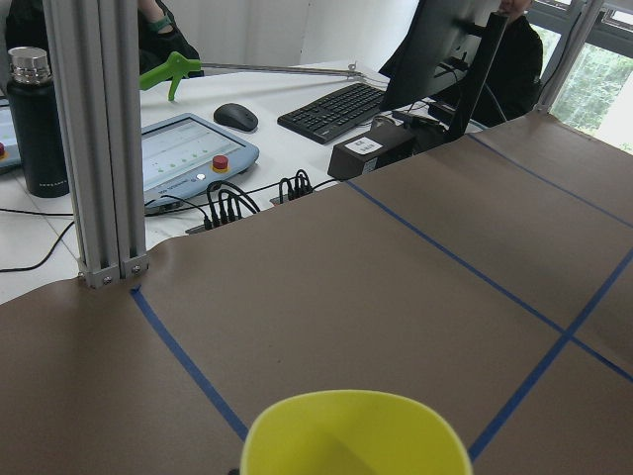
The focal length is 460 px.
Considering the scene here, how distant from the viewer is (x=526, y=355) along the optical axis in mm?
541

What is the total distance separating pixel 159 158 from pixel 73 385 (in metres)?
0.54

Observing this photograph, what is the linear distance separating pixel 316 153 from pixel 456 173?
316mm

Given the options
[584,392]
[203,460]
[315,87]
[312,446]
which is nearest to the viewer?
[312,446]

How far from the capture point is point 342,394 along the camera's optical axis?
6.68 inches

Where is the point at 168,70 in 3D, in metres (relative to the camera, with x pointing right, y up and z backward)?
(-0.336, 0.383, -1.043)

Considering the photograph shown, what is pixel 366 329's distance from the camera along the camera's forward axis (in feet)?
1.72

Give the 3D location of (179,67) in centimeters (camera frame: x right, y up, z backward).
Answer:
(-31.5, 39.4, -105.4)

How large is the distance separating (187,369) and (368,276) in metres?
0.26

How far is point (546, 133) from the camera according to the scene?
3.721 ft

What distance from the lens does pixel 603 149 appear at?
1.12 m

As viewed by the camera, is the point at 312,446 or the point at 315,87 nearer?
the point at 312,446

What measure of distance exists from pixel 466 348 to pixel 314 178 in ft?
1.69

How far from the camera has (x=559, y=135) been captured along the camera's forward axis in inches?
45.07

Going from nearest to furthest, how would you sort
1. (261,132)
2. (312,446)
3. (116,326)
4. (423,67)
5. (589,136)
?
(312,446) → (116,326) → (423,67) → (261,132) → (589,136)

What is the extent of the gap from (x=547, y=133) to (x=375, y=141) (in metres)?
0.47

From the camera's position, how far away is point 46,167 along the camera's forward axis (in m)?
0.71

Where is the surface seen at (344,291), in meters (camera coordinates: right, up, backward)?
(0.035, -0.064, -0.566)

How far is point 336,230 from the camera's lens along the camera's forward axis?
66.2 centimetres

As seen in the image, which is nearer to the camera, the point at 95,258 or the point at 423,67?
the point at 95,258

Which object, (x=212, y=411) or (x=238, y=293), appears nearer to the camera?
(x=212, y=411)

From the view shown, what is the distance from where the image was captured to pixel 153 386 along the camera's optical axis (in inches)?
16.56

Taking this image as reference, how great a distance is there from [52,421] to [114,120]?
25.8cm
